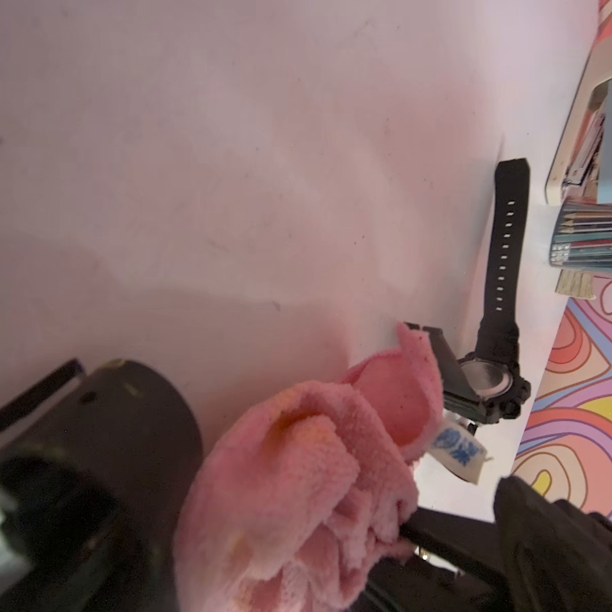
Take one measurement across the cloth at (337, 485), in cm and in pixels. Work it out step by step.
Actual size ≈ 8.6 cm
Edges: (176, 577), (437, 429)
Size in the image = √((437 - 176)² + (577 - 429)²) = 300 px
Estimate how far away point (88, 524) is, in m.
0.07
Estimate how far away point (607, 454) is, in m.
0.61
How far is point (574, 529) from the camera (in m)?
0.07
